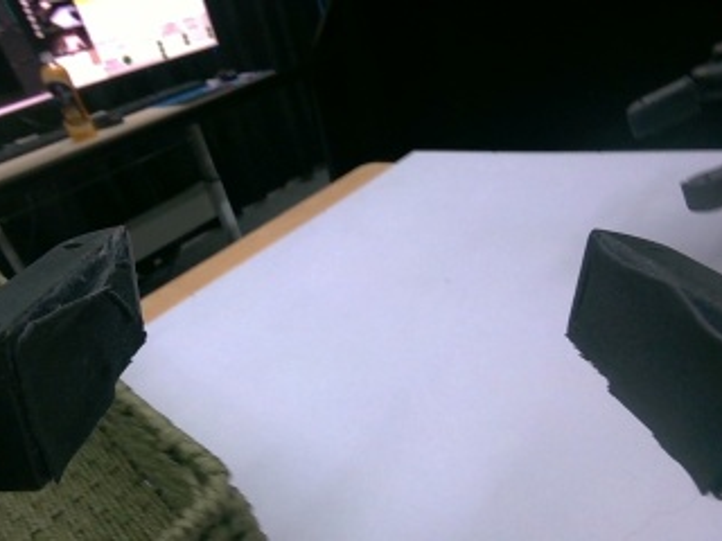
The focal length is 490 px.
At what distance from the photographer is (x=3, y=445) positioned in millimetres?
62

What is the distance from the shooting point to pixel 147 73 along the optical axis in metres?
1.720

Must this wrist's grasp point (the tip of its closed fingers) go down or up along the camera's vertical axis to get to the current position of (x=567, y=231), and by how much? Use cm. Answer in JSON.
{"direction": "up", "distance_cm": 3.7}

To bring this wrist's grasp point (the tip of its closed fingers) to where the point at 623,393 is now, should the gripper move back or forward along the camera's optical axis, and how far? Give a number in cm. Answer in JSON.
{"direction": "back", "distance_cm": 2.6}

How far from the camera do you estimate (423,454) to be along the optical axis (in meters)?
0.274

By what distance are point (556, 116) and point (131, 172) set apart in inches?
56.88

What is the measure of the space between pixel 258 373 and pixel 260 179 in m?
2.365

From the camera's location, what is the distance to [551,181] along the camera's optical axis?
1.807ft

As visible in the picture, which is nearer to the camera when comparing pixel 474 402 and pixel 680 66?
pixel 474 402

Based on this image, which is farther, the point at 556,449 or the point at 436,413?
the point at 436,413

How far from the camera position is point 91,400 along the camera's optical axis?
0.244 feet

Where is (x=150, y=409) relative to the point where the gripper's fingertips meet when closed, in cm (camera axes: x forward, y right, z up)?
(5.0, -7.3, -4.6)

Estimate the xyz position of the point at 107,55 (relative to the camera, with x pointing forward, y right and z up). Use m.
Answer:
(1.507, -0.818, 0.695)

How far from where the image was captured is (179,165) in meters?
1.863

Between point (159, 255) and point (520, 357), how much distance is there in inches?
83.50

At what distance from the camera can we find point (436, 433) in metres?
0.284

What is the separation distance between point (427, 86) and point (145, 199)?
1159 mm

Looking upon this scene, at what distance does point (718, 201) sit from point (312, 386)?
264 millimetres

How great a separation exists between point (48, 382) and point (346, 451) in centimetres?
24.1

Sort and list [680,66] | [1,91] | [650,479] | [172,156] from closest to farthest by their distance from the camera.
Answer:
1. [650,479]
2. [680,66]
3. [1,91]
4. [172,156]

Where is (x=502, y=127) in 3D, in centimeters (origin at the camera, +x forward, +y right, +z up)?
(110.7, 30.8, 31.6)

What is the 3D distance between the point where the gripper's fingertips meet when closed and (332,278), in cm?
35.7

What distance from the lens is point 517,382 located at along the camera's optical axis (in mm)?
307

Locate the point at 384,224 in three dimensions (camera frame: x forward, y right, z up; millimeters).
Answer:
(551, 25, 51)

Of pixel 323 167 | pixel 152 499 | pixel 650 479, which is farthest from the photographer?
pixel 323 167

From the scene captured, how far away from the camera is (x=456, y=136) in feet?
3.989

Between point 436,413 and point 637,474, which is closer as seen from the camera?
point 637,474
